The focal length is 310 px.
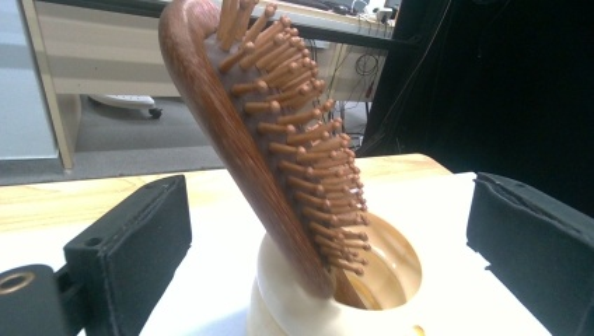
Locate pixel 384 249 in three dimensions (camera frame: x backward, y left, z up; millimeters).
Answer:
(-191, -55, -51)

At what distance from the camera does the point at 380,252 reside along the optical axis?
19.0cm

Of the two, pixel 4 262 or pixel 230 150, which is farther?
pixel 4 262

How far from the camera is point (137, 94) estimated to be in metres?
1.23

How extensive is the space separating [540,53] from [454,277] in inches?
44.40

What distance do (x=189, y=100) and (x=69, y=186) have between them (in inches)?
12.96

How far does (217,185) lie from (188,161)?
1.17 m

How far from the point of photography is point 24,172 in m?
1.15

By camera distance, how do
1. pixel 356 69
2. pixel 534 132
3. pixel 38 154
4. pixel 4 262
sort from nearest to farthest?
1. pixel 4 262
2. pixel 534 132
3. pixel 38 154
4. pixel 356 69

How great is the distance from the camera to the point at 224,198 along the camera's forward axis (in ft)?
1.11

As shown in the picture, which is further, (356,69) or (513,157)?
(356,69)

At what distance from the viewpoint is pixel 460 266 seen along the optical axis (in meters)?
0.32

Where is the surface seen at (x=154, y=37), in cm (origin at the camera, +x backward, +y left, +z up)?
(-112.7, 53.3, 49.0)

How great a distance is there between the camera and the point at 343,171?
0.11m

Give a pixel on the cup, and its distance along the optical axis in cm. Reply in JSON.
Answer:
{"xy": [294, 300], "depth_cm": 14.5}

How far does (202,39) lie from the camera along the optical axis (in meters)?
0.09

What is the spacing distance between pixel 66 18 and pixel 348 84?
119.3 cm

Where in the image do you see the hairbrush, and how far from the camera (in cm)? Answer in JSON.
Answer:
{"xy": [280, 153], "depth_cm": 9.4}

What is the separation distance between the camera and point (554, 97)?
3.320ft
